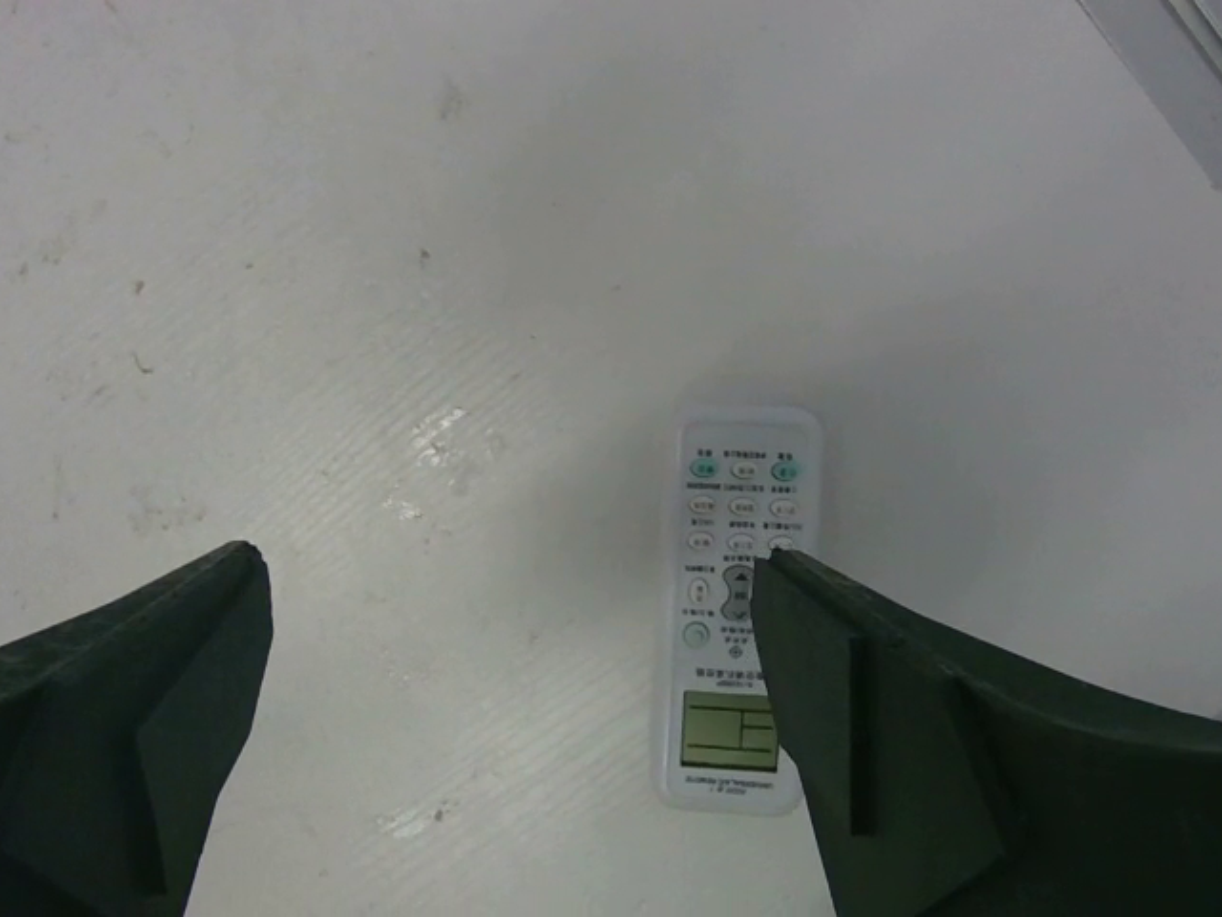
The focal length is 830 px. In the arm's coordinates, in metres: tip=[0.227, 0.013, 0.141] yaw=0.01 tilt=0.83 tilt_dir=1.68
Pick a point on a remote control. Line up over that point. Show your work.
Remote control: at (743, 491)
Spot straight below the gripper: (559, 488)
Error right in the picture ~ 0.060 m
Error up in the picture ~ 0.001 m
Picture right, in the arm's axes = (cos(yaw), sin(yaw)) = (cos(0.01), sin(0.01)) = (1.000, 0.010)
Picture up, in the arm's axes = (-sin(yaw), cos(yaw)) = (-0.010, 1.000)
Move = error right * picture right + error up * picture up = 0.060 * (1.000, 0.010) + 0.001 * (-0.010, 1.000) = (0.060, 0.002) m
New position = tip + move = (0.227, 0.013) + (0.060, 0.002) = (0.287, 0.015) m
Length of the move = sqrt(0.060**2 + 0.002**2) = 0.060 m
Already lined up (within 0.02 m)? 0.060 >= 0.02, so no
